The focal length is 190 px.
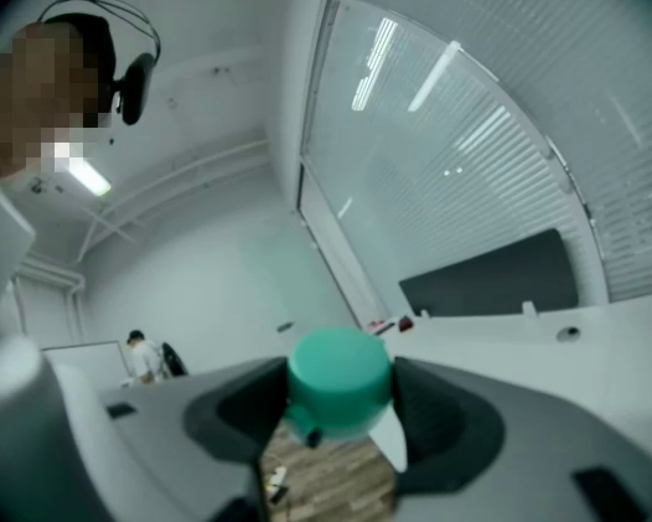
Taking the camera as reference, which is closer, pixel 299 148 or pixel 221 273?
pixel 299 148

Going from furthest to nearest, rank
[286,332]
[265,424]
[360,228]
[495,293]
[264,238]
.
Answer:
[264,238] → [286,332] → [360,228] → [495,293] → [265,424]

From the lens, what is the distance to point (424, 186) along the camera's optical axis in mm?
676

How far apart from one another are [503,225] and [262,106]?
291.2 centimetres

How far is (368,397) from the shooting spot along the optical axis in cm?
7.5

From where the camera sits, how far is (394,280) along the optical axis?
113.4 cm

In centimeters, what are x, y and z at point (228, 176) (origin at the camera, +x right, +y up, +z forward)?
(-159.9, 138.7, 276.7)

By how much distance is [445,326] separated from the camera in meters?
0.725

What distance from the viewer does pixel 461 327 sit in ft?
2.082

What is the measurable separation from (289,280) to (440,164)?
206.8 cm

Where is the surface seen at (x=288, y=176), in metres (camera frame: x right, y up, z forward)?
(-0.485, 1.074, 2.264)

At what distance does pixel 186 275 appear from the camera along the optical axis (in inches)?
90.83

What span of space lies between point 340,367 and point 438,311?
95.0 cm

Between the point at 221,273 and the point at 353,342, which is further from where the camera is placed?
the point at 221,273

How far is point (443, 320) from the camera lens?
0.792 metres

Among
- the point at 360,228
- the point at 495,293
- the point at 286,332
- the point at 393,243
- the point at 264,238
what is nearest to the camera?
the point at 495,293

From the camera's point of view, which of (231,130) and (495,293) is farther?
(231,130)

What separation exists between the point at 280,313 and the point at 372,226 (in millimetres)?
1629

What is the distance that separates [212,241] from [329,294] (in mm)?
1839

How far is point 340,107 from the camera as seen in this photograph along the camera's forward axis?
0.903 metres

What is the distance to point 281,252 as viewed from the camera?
7.945 feet

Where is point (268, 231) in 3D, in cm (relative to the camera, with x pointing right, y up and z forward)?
(-77.9, 40.5, 247.0)

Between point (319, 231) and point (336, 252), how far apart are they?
404 mm
